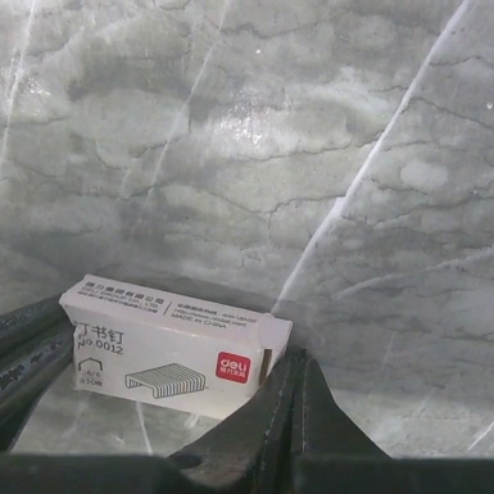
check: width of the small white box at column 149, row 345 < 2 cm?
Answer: nope
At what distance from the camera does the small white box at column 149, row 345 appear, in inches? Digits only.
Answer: 5.2
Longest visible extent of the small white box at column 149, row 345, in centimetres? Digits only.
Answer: 5.3
